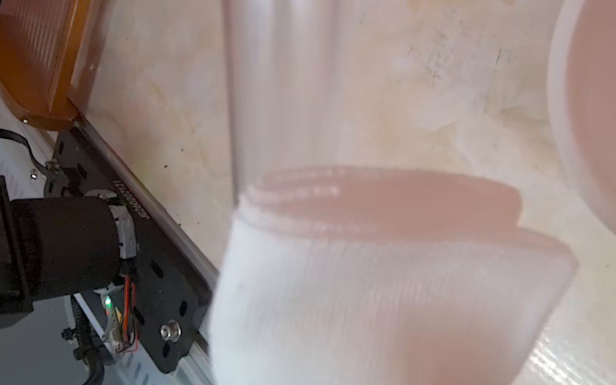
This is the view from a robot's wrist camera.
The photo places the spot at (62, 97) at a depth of 41.6 centimeters.
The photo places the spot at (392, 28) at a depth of 24.0 centimeters.
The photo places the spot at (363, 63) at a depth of 25.1 centimeters.
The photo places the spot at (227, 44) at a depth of 31.7 centimeters.
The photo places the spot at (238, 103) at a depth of 31.2 centimeters.
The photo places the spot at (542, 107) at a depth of 19.4 centimeters.
